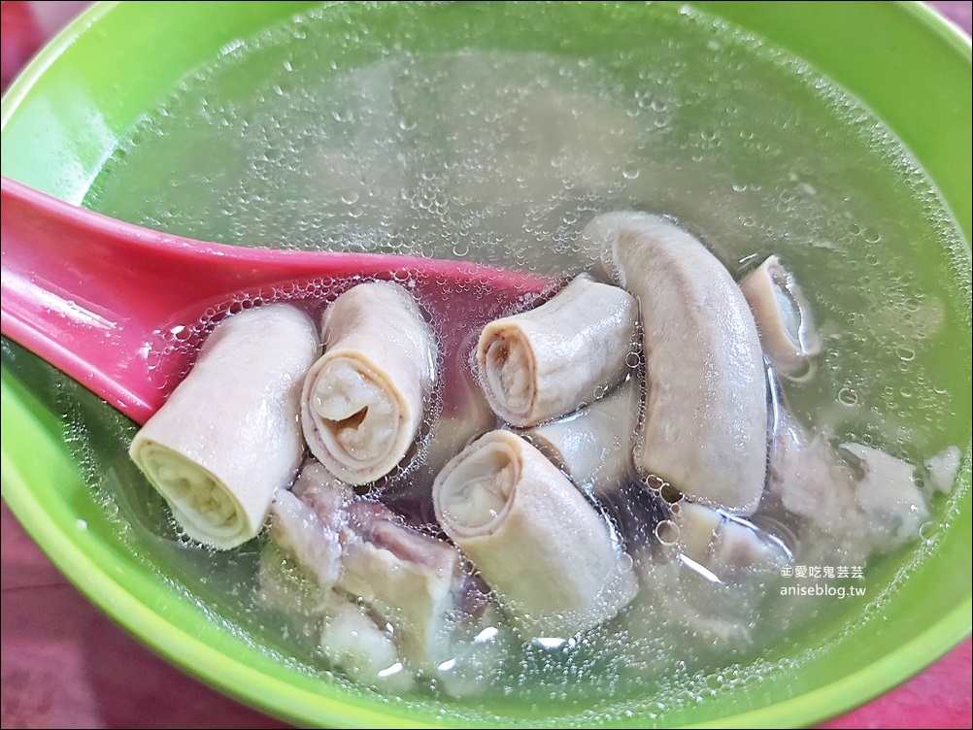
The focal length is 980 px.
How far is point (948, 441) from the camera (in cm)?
16.5
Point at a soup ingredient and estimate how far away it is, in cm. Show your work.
Pixel: (701, 355)
Endpoints: (646, 215), (737, 510)
Apparent span = √((737 - 646)² + (510 - 215)²) = 309 px
Actual span ≈ 4.8 cm
Depth = focal length × actual span / apparent span = 980 × 4.8 / 309 = 15.2 cm
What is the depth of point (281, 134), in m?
0.205
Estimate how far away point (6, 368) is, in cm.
15.8
